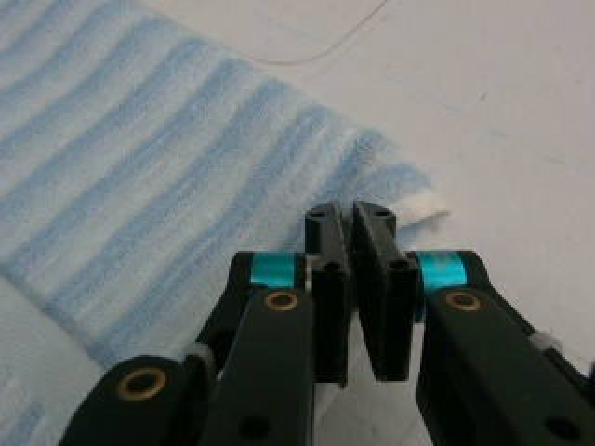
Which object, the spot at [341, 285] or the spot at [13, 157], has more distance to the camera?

the spot at [13, 157]

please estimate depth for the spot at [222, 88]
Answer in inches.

approx. 6 inches

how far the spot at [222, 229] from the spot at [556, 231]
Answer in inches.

approx. 4 inches

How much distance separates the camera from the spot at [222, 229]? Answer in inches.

approx. 4 inches

